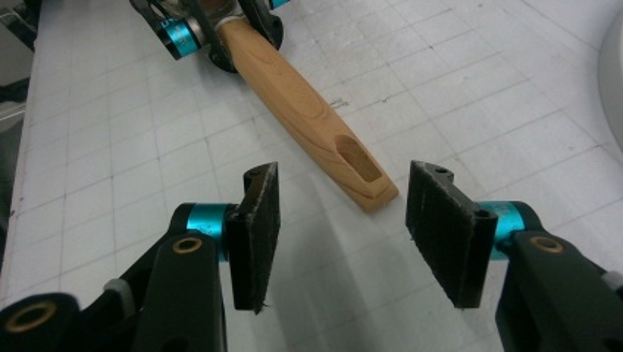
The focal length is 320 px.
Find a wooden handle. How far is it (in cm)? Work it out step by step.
Location: (294, 103)
Edge pixels: (286, 130), (321, 98)
Apparent size = √((321 - 286)² + (130 - 98)²) = 47 px
Real size ≈ 1.9 cm
Distance = focal length · real size / apparent size = 320 · 1.9 / 47 = 12.9 cm
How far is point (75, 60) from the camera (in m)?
0.20
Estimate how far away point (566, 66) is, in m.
0.14
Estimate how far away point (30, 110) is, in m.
0.19
